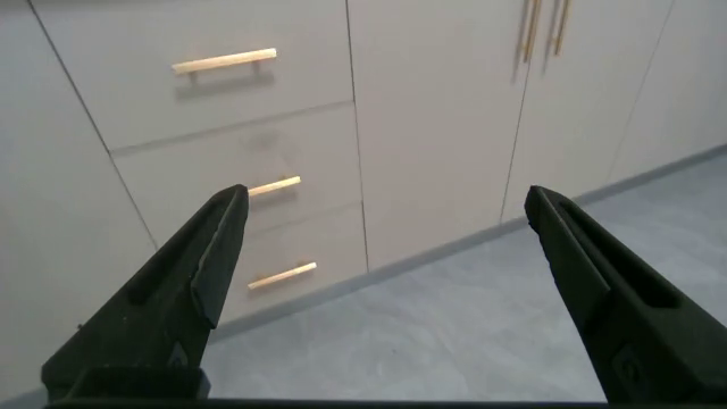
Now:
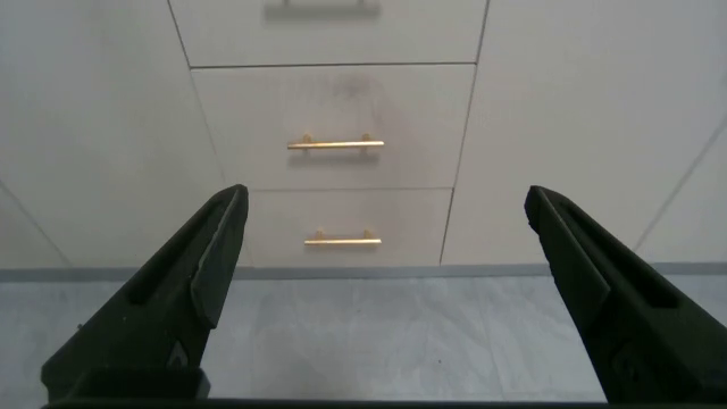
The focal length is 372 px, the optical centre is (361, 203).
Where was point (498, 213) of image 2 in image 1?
[400, 213]
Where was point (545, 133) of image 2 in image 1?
[416, 142]
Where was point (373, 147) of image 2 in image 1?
[290, 185]
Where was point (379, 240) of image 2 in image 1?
[315, 263]
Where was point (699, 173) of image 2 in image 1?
[520, 146]
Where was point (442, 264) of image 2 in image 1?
[370, 269]
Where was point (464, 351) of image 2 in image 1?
[410, 336]
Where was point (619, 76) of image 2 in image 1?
[450, 91]
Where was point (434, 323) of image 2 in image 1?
[379, 322]
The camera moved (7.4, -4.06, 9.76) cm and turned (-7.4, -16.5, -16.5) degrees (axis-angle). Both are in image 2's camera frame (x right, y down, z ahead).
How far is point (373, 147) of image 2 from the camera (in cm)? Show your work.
Match in image 1: (290, 185)
Lens distortion: small
Without the rotation = (290, 185) rotated by (7.4, 16.5, 16.5) degrees = (412, 133)
Disparity in x = 412 - 373 = 39 px
Pixels from centre = 412 - 361 = 51 px
Depth = (focal length * move right - pixels from centre * move ahead) / disparity = (372 * 7.4 - 51 * 9.76) / 39 = (2752.8 - 497.76) / 39 = 2255.04 / 39 = 57.8 cm
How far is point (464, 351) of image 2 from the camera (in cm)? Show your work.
Match in image 1: (410, 336)
Lens distortion: small
Without the rotation = (410, 336) rotated by (7.4, 16.5, 16.5) degrees = (485, 315)
Disparity in y = 315 - 351 = -36 px
Pixels from centre = 315 - 203 = 112 px
Depth = (focal length * move down - pixels from centre * move ahead) / disparity = (372 * (-4.06) - 112 * 9.76) / (-36) = (-1510.32 - 1093.12) / (-36) = -2603.44 / (-36) = 72.3 cm
